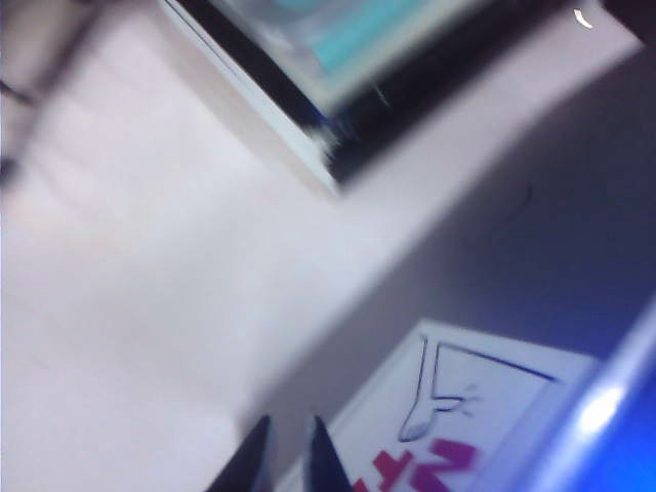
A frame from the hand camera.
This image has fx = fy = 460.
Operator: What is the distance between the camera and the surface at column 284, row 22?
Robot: approximately 249 mm
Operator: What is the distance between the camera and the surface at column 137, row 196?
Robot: approximately 322 mm
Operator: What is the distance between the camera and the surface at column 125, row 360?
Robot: approximately 296 mm
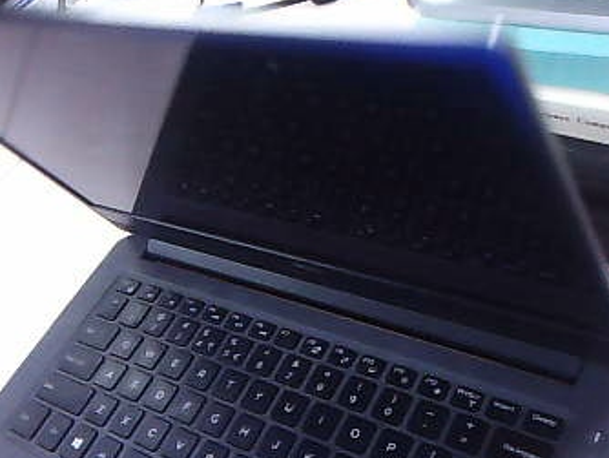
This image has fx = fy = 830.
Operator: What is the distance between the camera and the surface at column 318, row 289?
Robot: approximately 434 mm
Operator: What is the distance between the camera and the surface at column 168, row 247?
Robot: approximately 492 mm
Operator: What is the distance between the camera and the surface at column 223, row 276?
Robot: approximately 467 mm
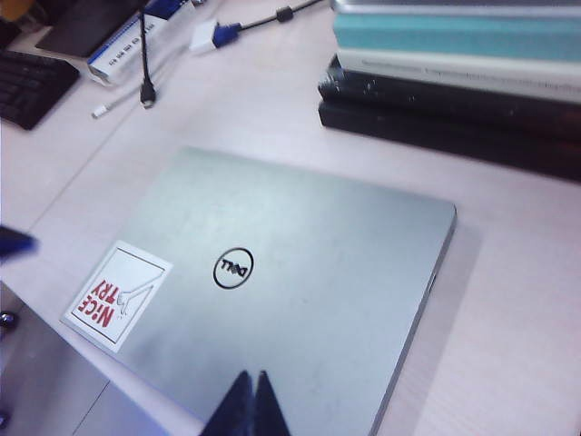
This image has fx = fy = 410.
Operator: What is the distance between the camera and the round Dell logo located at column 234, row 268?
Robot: approximately 369 mm
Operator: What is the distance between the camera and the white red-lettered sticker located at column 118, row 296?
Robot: approximately 401 mm
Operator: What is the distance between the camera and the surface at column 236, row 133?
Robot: approximately 499 mm
